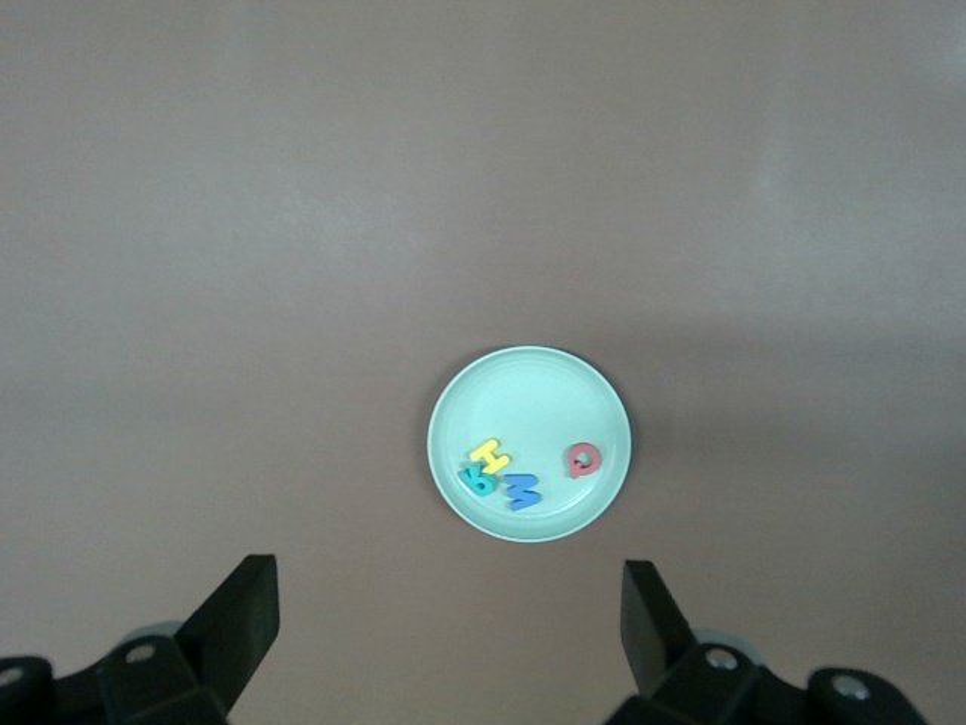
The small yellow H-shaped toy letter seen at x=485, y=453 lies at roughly 0.596 m from the camera.
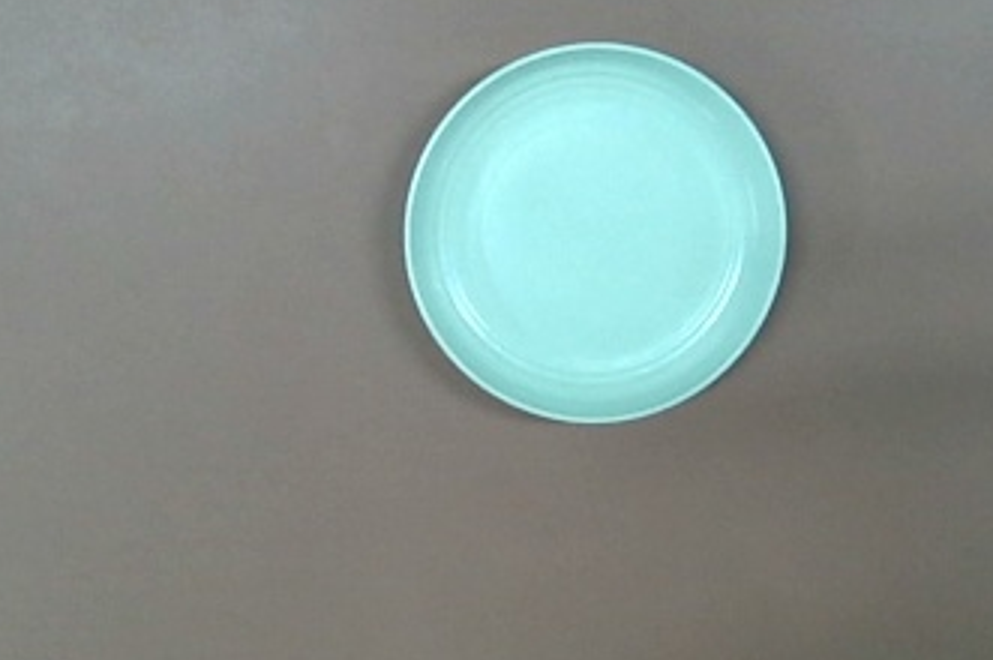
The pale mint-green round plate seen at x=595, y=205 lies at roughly 0.627 m from the camera.
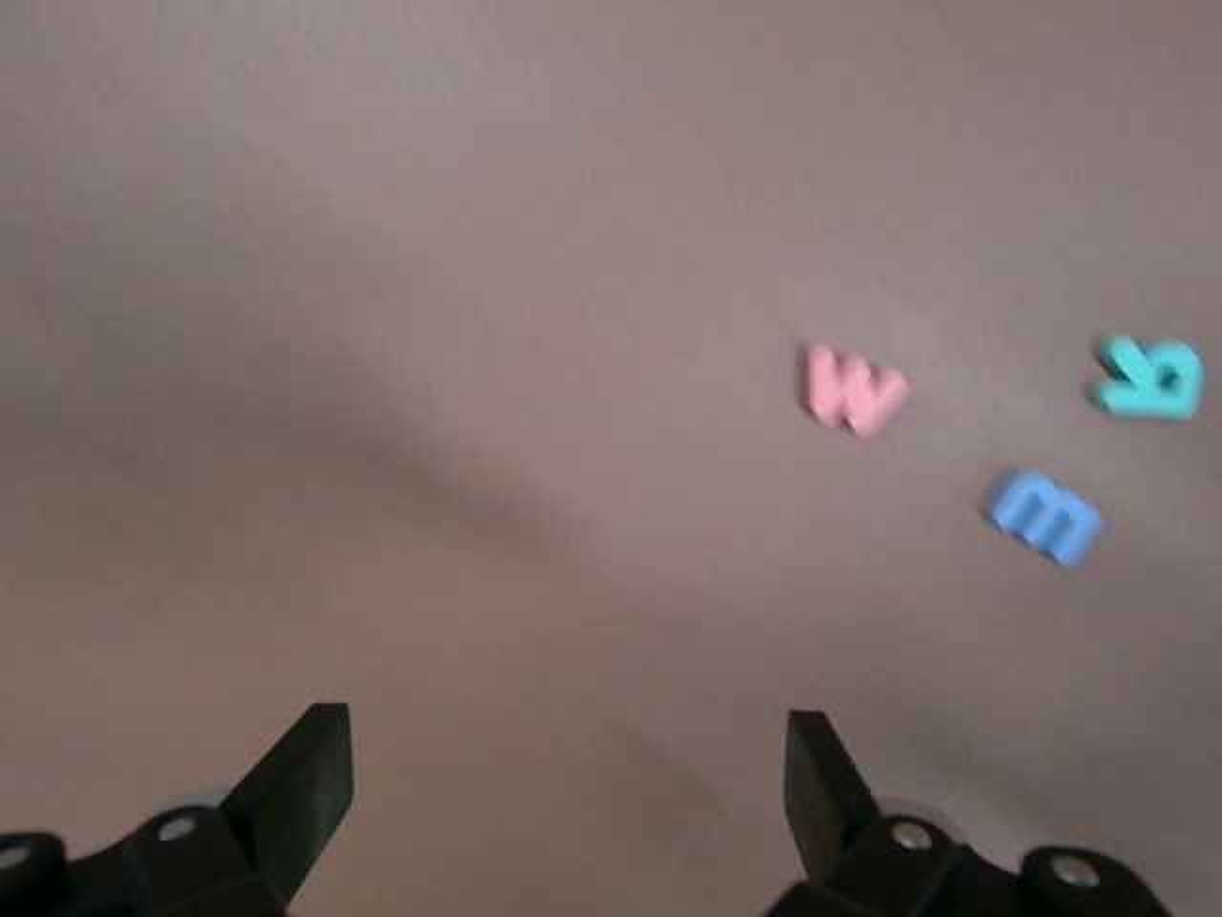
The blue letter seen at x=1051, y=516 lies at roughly 0.278 m from the camera.
